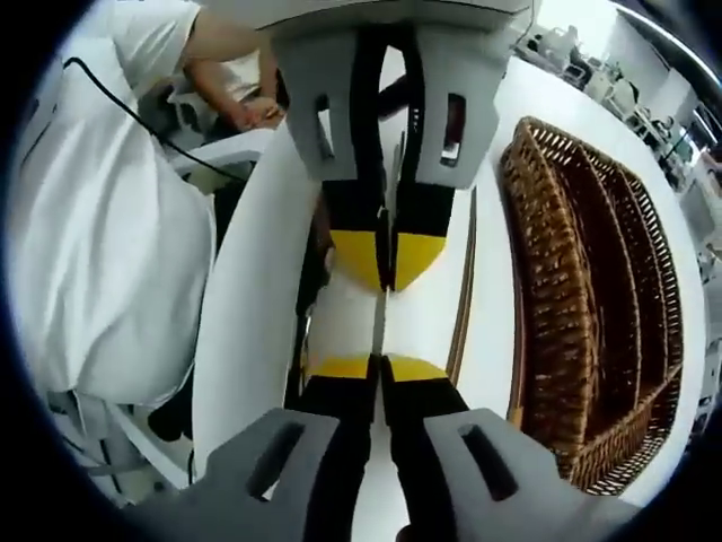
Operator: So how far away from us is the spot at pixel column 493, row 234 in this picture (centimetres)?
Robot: 15.7
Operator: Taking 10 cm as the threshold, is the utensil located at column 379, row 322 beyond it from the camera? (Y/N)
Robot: Y
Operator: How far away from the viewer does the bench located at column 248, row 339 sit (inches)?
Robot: 4.7
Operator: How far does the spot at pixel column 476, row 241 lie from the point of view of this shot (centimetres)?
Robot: 15.4
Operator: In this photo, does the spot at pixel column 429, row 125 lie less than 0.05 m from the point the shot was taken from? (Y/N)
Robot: N
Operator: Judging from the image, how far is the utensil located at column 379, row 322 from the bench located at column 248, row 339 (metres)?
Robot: 0.078
